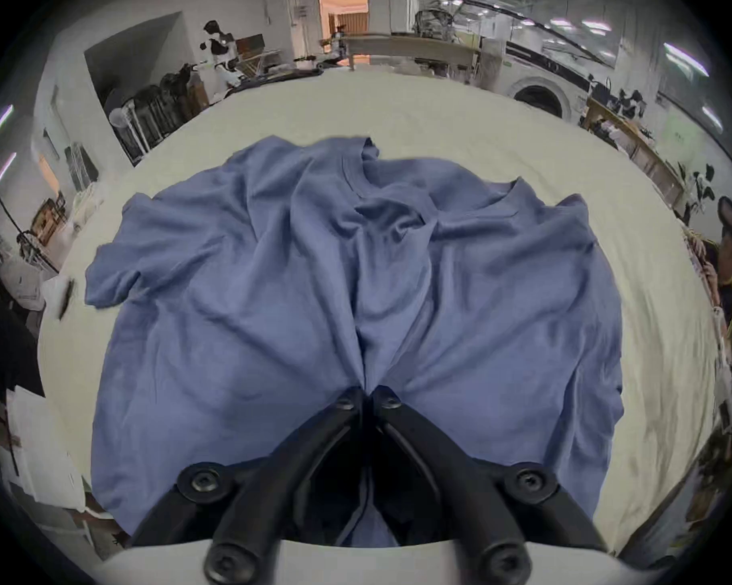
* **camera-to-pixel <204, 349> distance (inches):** 5.8
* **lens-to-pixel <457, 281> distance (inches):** 6.6
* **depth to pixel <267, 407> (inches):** 5.4
